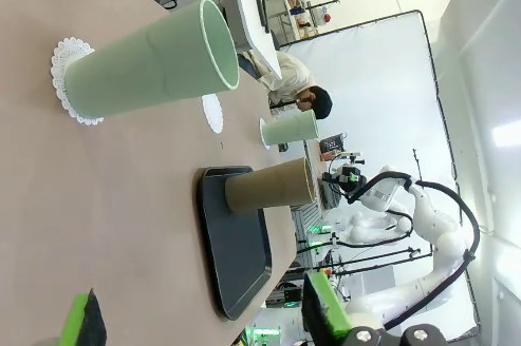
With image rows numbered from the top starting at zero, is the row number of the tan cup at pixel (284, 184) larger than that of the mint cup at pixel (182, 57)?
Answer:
yes
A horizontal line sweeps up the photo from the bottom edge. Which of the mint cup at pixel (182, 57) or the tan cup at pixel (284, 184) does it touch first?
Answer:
the tan cup
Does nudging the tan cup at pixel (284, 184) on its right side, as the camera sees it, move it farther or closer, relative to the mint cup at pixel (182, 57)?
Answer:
closer
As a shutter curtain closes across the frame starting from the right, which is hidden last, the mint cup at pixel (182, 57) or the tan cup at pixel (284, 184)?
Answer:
the mint cup
